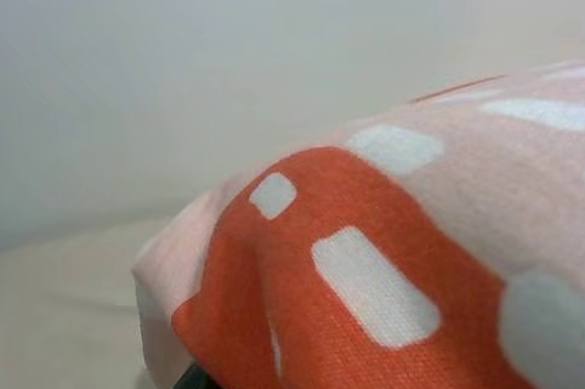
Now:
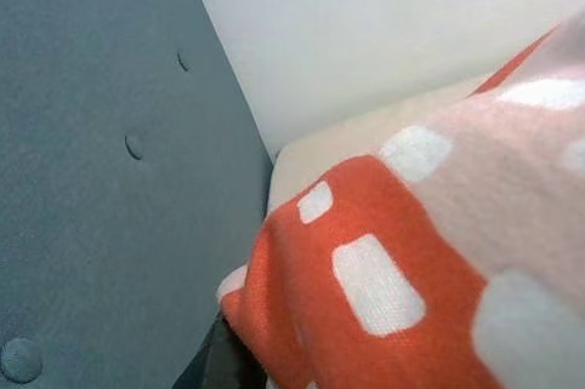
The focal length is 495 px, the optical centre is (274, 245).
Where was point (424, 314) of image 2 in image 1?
moved
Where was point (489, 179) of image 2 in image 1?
moved
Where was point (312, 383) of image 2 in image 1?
on the gripper
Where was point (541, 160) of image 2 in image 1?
moved
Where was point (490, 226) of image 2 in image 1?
moved
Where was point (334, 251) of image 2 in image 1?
moved
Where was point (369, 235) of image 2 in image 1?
moved
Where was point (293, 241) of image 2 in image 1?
moved
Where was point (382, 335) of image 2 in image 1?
moved
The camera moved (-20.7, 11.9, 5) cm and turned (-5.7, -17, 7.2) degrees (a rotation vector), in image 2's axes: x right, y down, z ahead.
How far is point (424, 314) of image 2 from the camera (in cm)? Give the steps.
Match in image 1: it moved, so can't triangulate
Depth by eye ≈ 6.1 cm
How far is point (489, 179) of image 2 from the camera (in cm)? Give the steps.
Match in image 1: it moved, so can't triangulate
Depth by eye ≈ 6.3 cm
